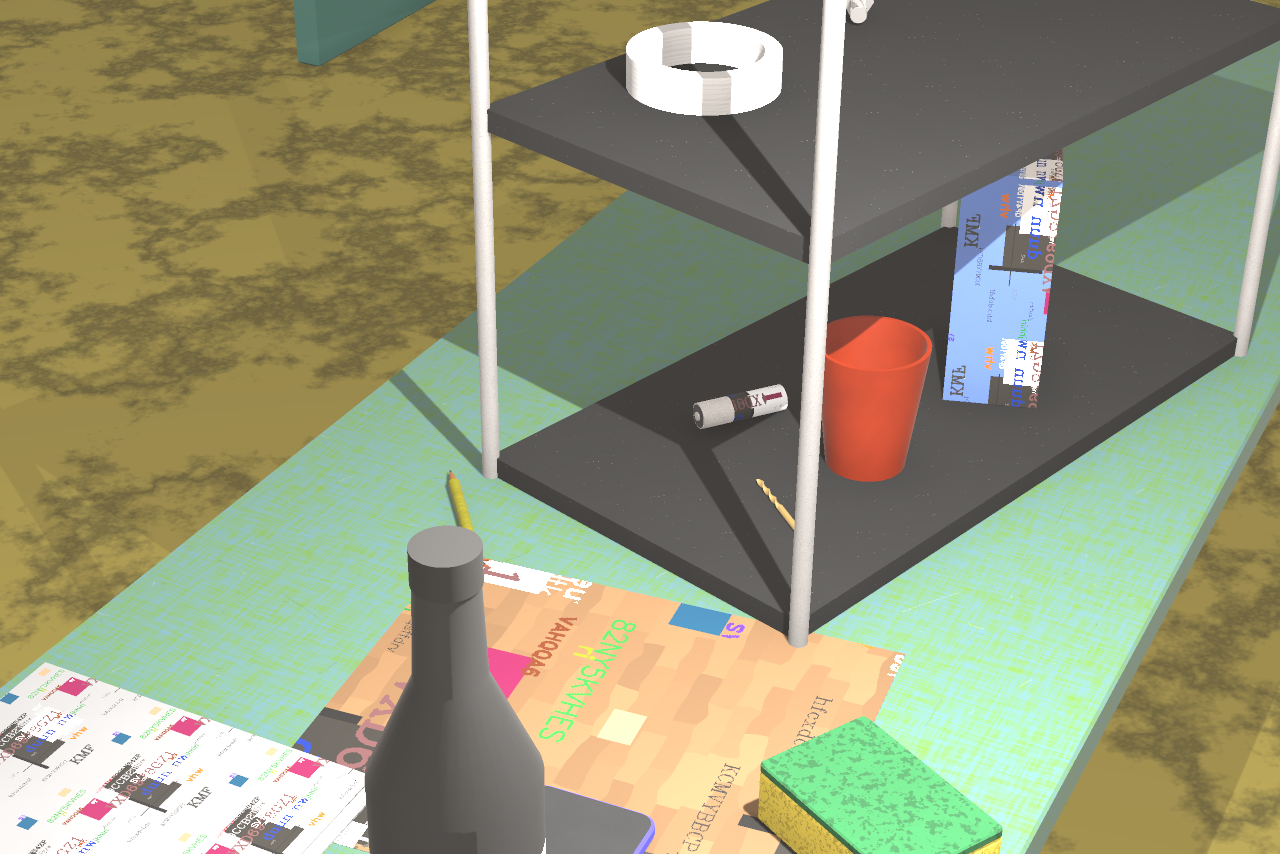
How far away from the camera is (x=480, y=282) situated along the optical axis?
4.597 feet

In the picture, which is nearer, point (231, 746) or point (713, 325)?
point (231, 746)

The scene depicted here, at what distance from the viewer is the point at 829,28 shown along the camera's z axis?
3.663 ft

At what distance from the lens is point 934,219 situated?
1834mm

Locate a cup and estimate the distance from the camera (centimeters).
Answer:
[871, 397], 140.7 centimeters

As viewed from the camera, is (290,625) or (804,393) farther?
(290,625)

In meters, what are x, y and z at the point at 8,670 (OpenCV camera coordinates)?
(-0.755, 0.291, 2.619)

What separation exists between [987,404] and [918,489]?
0.419 ft

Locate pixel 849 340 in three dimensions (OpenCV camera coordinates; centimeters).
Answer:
(14.0, -5.8, 146.0)

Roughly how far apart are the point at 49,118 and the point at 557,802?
3167 millimetres

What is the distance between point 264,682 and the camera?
1.28m

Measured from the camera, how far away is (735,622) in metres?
1.34

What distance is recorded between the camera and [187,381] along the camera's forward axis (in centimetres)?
322.3

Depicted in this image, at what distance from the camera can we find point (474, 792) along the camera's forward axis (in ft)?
2.93

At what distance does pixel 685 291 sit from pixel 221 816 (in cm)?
68.9

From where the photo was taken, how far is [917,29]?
1.47 m

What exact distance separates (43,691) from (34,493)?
177.5cm

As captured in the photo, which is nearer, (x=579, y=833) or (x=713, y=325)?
(x=579, y=833)

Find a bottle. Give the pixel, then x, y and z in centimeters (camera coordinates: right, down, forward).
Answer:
(453, 725), at (-7.6, 12.1, 88.8)
